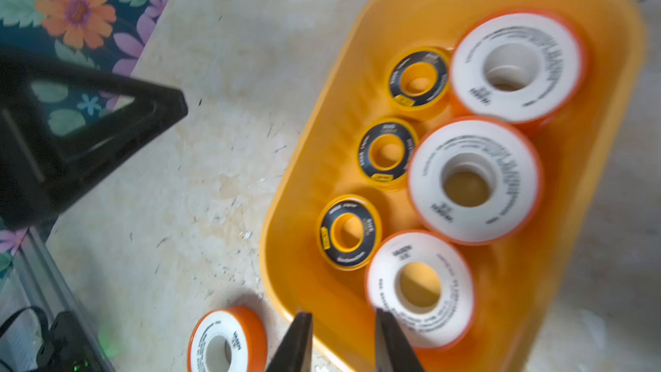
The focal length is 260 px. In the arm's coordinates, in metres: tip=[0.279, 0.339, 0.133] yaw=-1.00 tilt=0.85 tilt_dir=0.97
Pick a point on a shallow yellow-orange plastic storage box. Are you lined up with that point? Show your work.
Shallow yellow-orange plastic storage box: pixel (430, 6)
Where the gripper would land if it went straight down: (381, 302)
Error right in the image ≈ 0.047 m
Error up in the image ≈ 0.191 m
Image right, in the arm's axes = (cos(yaw), sin(yaw)) = (cos(-1.00), sin(-1.00)) = (0.540, -0.841)
Image up, in the arm's axes = (-sin(yaw), cos(yaw)) = (0.841, 0.540)
Move = error right * image right + error up * image up = 0.047 * (0.540, -0.841) + 0.191 * (0.841, 0.540) = (0.186, 0.064) m
New position = tip + move = (0.279, 0.339) + (0.186, 0.064) = (0.465, 0.403) m
Length of the move = sqrt(0.186^2 + 0.064^2) = 0.197 m
Lined up (within 0.02 m)? 0.197 >= 0.02, so no
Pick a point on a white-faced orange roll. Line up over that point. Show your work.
White-faced orange roll: pixel (518, 60)
Where the gripper would land if it went straight down: (381, 302)
Error right in the image ≈ 0.093 m
Error up in the image ≈ 0.136 m
Image right, in the arm's axes = (cos(yaw), sin(yaw)) = (cos(-1.00), sin(-1.00)) = (0.540, -0.841)
Image up, in the arm's axes = (-sin(yaw), cos(yaw)) = (0.841, 0.540)
Move = error right * image right + error up * image up = 0.093 * (0.540, -0.841) + 0.136 * (0.841, 0.540) = (0.165, -0.005) m
New position = tip + move = (0.279, 0.339) + (0.165, -0.005) = (0.444, 0.334) m
Length of the move = sqrt(0.165^2 + (-0.005)^2) = 0.165 m
Lined up before moving (within 0.02 m)? 0.165 >= 0.02, so no
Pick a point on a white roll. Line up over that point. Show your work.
White roll: pixel (436, 325)
Where the gripper would land if it went straight down: (381, 302)
Error right in the image ≈ 0.030 m
Error up in the image ≈ -0.010 m
Image right, in the arm's axes = (cos(yaw), sin(yaw)) = (cos(-1.00), sin(-1.00)) = (0.540, -0.841)
Image up, in the arm's axes = (-sin(yaw), cos(yaw)) = (0.841, 0.540)
Move = error right * image right + error up * image up = 0.030 * (0.540, -0.841) + (-0.010) * (0.841, 0.540) = (0.008, -0.031) m
New position = tip + move = (0.279, 0.339) + (0.008, -0.031) = (0.287, 0.308) m
Length of the move = sqrt(0.008^2 + (-0.031)^2) = 0.032 m
Lined up before moving (within 0.02 m)? 0.032 >= 0.02, so no
